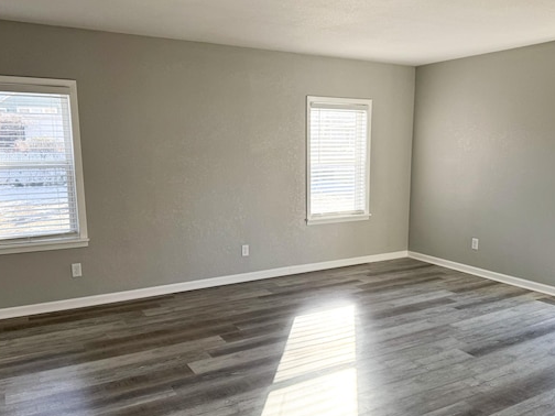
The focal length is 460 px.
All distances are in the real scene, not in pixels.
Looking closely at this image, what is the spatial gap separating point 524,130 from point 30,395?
4932mm

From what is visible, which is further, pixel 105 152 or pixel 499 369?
pixel 105 152

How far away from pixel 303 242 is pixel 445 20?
2854 millimetres

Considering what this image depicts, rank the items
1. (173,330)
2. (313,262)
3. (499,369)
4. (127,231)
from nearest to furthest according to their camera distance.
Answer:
(499,369), (173,330), (127,231), (313,262)

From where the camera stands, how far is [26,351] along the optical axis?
11.5 feet

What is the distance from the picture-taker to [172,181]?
15.6ft

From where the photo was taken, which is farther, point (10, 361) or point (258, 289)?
point (258, 289)

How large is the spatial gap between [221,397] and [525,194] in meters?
3.84

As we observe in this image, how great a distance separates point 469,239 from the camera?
5.49m

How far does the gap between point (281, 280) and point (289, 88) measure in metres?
2.17

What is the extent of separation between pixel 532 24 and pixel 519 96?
1.11 m

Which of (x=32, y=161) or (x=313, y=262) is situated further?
(x=313, y=262)

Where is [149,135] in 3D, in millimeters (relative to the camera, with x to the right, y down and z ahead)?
(-1239, -696, 4621)

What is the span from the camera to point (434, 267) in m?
5.77

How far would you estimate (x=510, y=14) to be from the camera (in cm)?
356

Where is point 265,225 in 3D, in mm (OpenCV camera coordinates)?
(-127, 198, 5303)

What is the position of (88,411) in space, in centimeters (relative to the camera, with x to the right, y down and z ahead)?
(-107, 116, 267)

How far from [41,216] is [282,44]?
2831 mm

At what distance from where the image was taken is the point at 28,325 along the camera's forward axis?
403 centimetres

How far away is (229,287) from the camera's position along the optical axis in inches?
198

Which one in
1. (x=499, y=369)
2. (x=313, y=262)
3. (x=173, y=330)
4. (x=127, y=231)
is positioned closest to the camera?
(x=499, y=369)

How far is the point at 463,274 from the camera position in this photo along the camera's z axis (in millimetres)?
5424

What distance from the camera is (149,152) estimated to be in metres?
4.63
